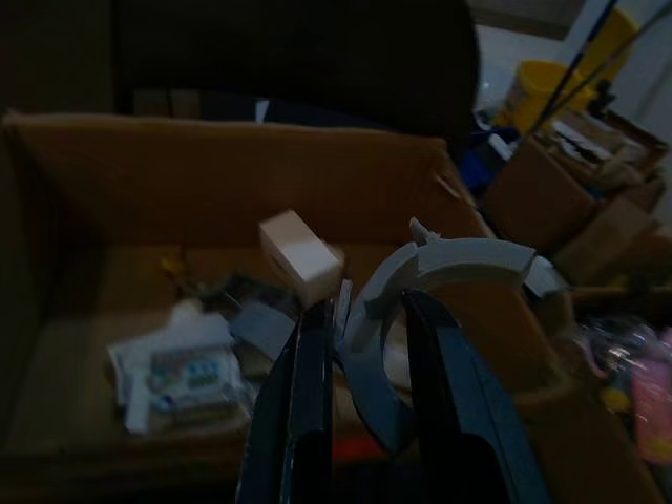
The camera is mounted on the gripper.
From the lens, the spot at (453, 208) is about 17.7 in away.
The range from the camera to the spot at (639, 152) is 37.0 in.
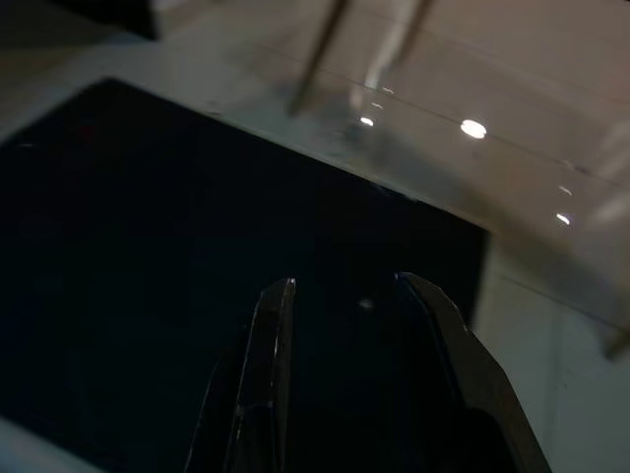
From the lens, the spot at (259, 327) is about 3.2 in away.
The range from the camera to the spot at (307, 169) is 41.3 in.
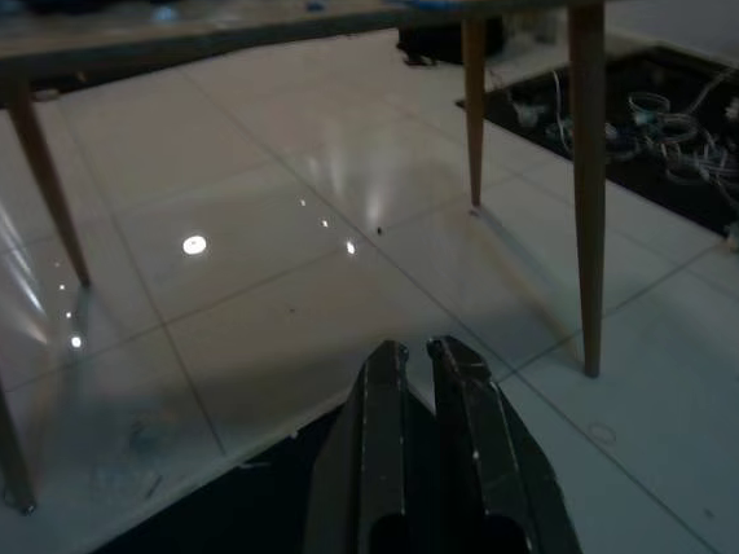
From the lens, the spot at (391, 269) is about 51.2 in away.
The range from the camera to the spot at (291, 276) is 51.3 in.
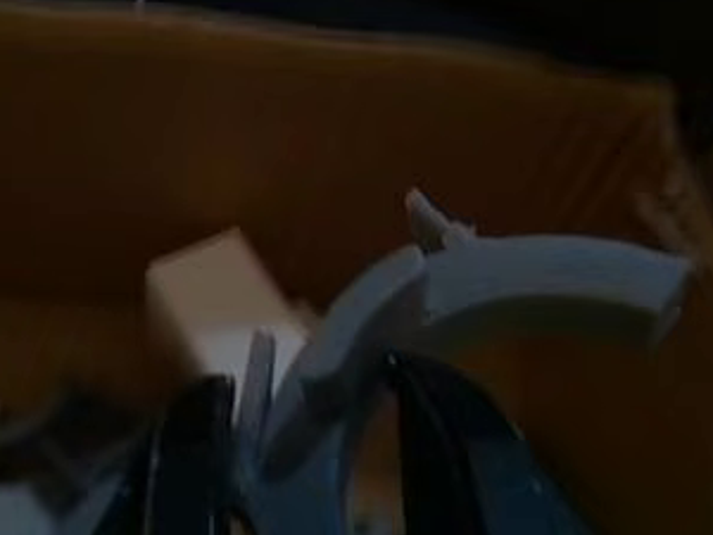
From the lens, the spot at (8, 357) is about 16.0 in away.
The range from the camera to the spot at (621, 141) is 15.0 in.
